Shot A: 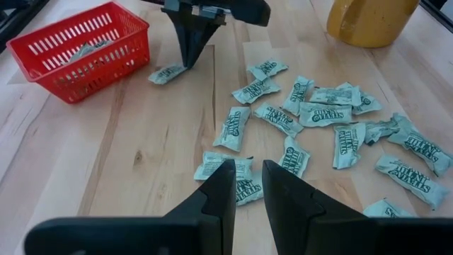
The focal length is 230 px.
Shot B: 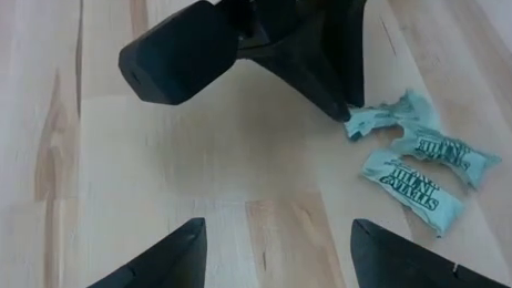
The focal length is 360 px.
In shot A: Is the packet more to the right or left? Right
